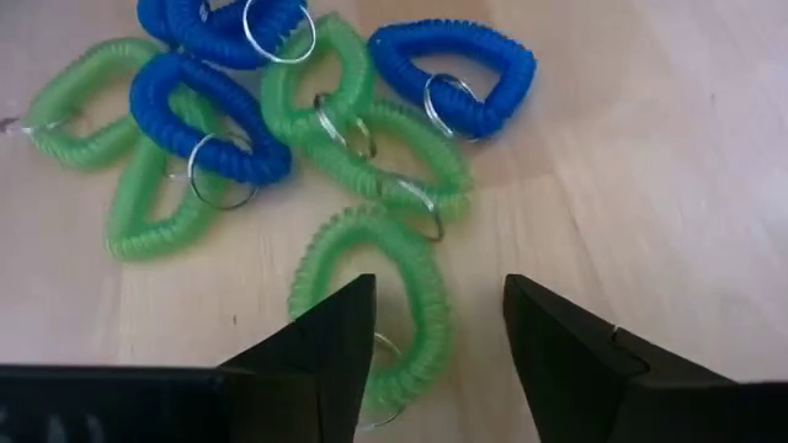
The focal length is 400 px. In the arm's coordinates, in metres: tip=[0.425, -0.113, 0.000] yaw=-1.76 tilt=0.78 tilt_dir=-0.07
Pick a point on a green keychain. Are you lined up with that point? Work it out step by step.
Green keychain: pixel (430, 308)
Where the gripper would land if it went straight down: (434, 295)
Gap right in the picture ≈ -0.001 m
Gap up in the picture ≈ -0.005 m
Picture right, in the arm's axes = (cos(yaw), sin(yaw)) = (cos(-1.76), sin(-1.76)) = (-0.188, -0.982)
Picture up, in the arm's axes = (-sin(yaw), cos(yaw)) = (0.982, -0.188)
Move = gap right × picture right + gap up × picture up = -0.001 × (-0.188, -0.982) + (-0.005) × (0.982, -0.188) = (-0.005, 0.002) m
Goal = tip + move = (0.425, -0.113) + (-0.005, 0.002) = (0.420, -0.111) m
Length of the move = √((-0.005)² + 0.002²) = 0.005 m
Lined up (within 0.02 m)? 0.005 < 0.02, so yes
